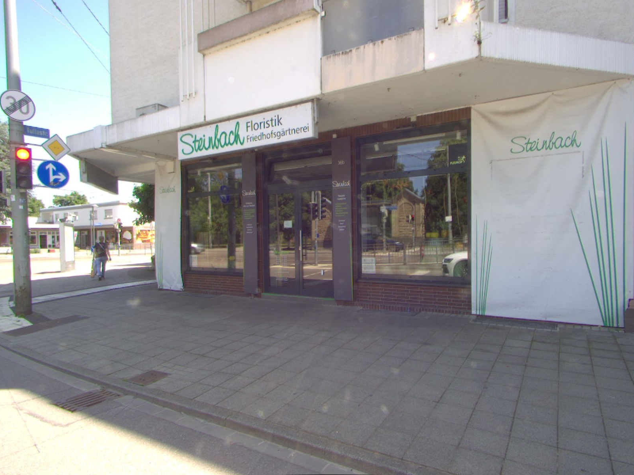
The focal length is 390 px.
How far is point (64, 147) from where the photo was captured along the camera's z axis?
28.8 feet

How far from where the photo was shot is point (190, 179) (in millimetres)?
9931

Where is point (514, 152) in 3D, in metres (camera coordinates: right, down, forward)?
(3.02, -1.24, 5.87)

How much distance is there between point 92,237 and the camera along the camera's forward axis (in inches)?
2629

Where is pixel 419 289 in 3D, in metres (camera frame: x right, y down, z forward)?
(1.80, 0.87, 6.73)

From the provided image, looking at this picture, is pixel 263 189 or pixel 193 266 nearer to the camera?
pixel 263 189

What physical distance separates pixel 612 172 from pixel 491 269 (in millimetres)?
2034

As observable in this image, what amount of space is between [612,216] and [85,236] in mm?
75855

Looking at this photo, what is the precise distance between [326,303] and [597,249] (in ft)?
14.9

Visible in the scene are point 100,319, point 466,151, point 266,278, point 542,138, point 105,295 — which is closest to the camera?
point 542,138

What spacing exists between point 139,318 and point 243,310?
1920mm

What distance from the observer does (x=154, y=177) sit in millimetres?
11829

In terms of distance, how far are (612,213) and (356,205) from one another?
3955mm

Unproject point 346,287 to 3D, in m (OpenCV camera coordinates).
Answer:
(0.57, 0.92, 7.29)

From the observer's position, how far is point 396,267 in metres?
7.22

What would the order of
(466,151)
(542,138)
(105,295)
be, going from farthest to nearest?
(105,295) > (466,151) > (542,138)

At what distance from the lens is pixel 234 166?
30.7 ft

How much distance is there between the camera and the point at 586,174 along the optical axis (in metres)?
5.38

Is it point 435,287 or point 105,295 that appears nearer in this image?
point 435,287

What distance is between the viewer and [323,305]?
7.60m

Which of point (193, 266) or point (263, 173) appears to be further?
point (193, 266)

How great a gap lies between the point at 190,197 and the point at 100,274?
6451 mm

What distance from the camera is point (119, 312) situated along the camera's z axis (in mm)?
7838
